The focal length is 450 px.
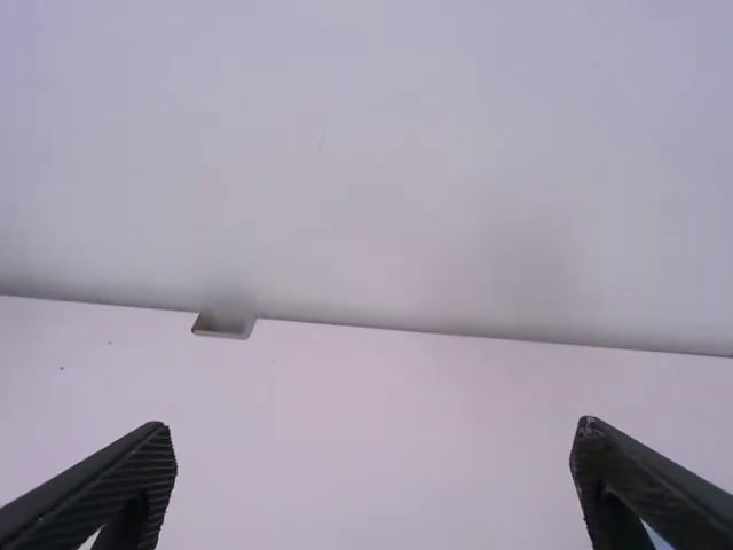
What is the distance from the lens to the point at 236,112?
1.200 feet

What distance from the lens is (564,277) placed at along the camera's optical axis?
43.8 cm

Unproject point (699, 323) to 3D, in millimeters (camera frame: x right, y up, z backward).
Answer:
(340, -44, -456)

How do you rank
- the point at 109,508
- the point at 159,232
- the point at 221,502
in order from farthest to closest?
the point at 159,232 → the point at 221,502 → the point at 109,508

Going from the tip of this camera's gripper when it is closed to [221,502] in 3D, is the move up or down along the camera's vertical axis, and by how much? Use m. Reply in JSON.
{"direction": "down", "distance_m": 0.141}

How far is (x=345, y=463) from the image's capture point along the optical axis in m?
0.378

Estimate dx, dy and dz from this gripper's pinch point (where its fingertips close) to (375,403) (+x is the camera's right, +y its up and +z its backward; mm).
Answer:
(6, -81, -326)

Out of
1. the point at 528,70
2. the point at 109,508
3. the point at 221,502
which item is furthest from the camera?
the point at 221,502

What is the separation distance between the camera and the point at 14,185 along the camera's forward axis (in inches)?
17.47

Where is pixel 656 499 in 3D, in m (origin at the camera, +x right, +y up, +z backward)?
(0.044, -0.033, -0.067)

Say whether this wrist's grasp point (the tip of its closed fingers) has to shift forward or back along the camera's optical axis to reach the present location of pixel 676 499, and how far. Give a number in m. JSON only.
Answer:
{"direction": "back", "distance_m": 0.032}

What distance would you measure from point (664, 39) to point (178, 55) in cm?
34.5

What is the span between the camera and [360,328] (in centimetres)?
49.3

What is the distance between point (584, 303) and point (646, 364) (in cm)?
9.0

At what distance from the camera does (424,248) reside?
0.434m

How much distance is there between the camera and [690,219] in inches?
14.94

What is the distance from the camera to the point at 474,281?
0.454 m

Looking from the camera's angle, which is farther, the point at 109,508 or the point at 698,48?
the point at 698,48

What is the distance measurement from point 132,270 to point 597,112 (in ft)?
1.584

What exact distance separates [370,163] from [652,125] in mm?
217

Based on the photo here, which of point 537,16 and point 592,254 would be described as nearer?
point 537,16

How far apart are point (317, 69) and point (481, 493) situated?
354 mm

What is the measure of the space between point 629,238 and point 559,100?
151mm

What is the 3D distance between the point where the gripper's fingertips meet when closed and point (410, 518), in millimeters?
293

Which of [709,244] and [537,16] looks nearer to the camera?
[537,16]

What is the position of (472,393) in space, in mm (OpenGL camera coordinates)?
(100, -108, -430)

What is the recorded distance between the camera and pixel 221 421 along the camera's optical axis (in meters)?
0.407
